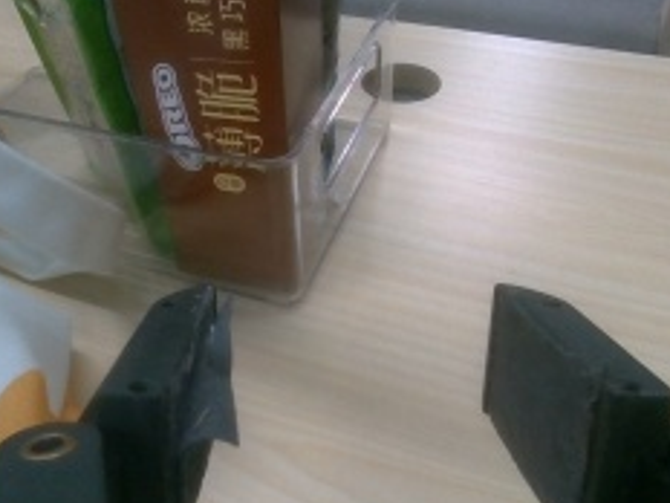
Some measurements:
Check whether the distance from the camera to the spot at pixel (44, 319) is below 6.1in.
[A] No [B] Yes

[A]

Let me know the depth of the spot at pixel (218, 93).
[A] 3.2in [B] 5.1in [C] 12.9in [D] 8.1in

[D]

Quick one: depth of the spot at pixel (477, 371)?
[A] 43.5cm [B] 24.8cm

[B]

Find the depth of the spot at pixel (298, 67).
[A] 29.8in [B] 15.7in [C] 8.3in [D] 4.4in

[C]

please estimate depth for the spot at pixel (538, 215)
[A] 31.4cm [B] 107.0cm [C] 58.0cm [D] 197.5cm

[A]

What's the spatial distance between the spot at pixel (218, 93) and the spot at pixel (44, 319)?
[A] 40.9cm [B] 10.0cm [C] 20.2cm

[B]

